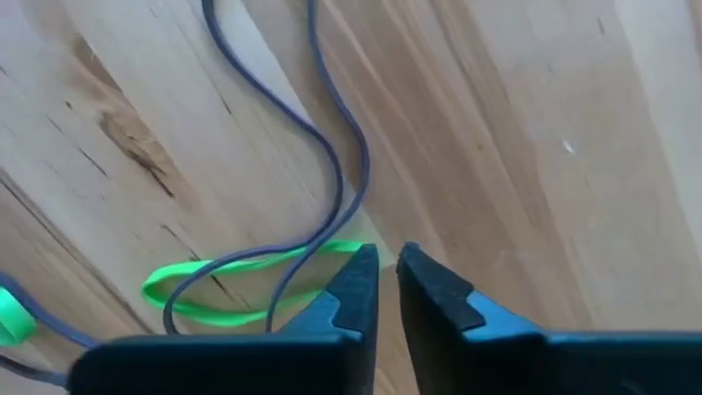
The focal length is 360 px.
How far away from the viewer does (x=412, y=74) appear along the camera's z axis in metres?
0.100

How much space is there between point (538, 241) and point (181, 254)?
0.116m

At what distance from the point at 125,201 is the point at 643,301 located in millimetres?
173

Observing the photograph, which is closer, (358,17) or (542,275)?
(358,17)

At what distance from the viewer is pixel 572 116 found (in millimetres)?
102

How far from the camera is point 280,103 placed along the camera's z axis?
10.2cm

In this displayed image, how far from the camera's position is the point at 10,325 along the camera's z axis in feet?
0.392

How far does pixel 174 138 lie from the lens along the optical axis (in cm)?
10.6

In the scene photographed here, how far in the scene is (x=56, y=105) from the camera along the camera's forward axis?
0.341 ft

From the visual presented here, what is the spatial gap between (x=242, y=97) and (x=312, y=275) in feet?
0.196

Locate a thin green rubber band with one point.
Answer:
(224, 269)

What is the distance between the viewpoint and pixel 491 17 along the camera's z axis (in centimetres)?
9.5

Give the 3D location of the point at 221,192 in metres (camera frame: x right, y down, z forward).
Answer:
(-0.043, -0.001, 0.111)

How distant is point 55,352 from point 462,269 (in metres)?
0.149

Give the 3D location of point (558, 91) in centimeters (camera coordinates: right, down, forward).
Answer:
(5.7, -3.0, 10.0)

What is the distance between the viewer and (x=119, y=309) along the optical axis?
12.3cm

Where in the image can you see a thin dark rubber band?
(335,154)

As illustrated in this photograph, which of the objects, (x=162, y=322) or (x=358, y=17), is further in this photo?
(x=162, y=322)
